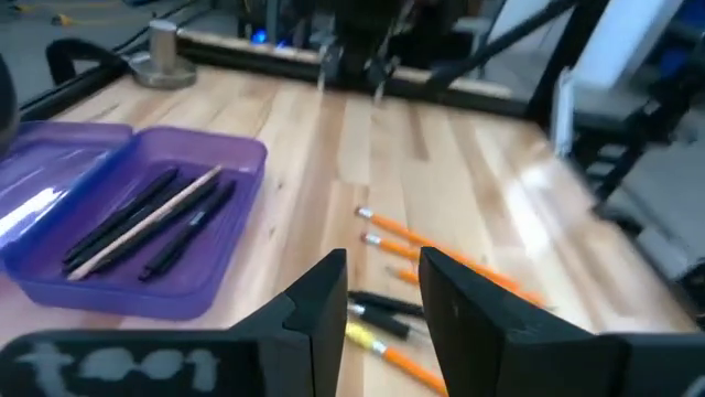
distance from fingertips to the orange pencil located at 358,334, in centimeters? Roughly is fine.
Around 17 cm, I'd say.
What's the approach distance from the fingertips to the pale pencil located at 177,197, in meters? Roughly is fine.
0.23 m in the pointing direction.
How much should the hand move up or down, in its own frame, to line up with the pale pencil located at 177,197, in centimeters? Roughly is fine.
It's 6 cm down in the gripper's frame.
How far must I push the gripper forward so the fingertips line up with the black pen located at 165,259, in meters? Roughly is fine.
Approximately 0.15 m.
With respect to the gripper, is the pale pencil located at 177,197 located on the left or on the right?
Hmm, left.
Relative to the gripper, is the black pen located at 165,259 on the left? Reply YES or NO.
YES.
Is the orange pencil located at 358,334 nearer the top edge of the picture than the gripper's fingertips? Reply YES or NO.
NO.
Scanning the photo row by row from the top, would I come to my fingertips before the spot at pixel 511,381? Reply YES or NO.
YES.
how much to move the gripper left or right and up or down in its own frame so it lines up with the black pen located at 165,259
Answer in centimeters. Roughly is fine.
Go 16 cm left and 8 cm down.
